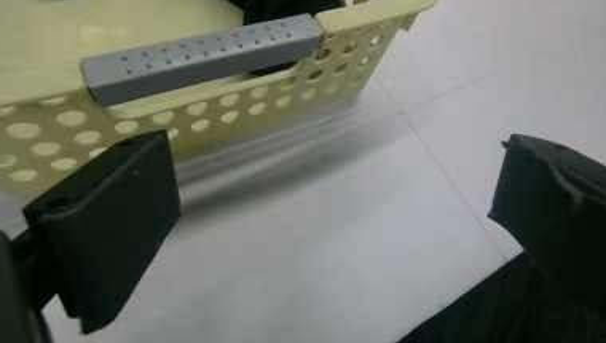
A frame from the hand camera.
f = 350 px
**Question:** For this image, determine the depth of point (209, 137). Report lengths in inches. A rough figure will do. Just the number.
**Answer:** 7

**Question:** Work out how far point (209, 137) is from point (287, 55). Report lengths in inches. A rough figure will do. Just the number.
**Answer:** 3

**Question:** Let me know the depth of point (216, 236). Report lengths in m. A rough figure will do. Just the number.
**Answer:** 0.17

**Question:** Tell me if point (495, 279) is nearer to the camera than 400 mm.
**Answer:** yes

